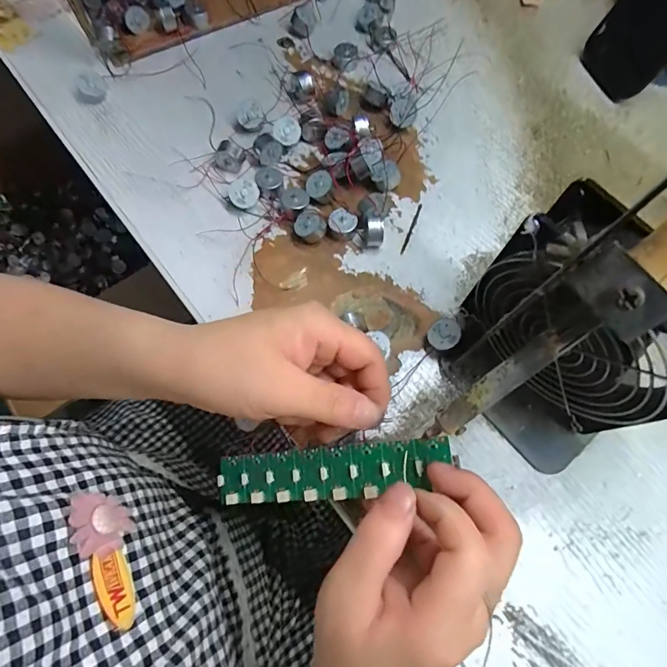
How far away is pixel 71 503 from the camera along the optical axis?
205mm

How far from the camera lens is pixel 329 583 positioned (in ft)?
0.625

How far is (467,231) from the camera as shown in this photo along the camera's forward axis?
1.089ft

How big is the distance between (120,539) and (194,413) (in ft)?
0.939

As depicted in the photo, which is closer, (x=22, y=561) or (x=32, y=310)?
(x=22, y=561)

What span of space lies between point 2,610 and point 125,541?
0.219ft

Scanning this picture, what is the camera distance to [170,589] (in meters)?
0.233

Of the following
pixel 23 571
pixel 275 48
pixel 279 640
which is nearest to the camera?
pixel 23 571

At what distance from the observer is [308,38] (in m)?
0.409

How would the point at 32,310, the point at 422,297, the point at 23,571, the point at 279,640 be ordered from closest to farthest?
the point at 23,571
the point at 32,310
the point at 422,297
the point at 279,640

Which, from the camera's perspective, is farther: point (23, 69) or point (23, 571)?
point (23, 69)

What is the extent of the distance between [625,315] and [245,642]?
14.02 inches

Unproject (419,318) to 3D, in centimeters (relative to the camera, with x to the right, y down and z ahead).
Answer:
(6.6, -1.2, 30.7)

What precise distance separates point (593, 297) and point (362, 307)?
0.596 ft

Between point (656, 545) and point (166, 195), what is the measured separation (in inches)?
16.91

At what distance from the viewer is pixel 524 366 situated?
6.71 inches

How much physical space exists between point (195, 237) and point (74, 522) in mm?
211

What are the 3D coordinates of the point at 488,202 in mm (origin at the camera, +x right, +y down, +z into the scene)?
(132, -112, 342)

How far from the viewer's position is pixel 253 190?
32.7cm

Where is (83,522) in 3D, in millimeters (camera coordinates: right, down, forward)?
(-126, 95, 201)

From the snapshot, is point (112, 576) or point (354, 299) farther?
point (354, 299)

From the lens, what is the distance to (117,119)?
369 mm

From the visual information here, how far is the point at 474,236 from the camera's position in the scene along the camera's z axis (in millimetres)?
329
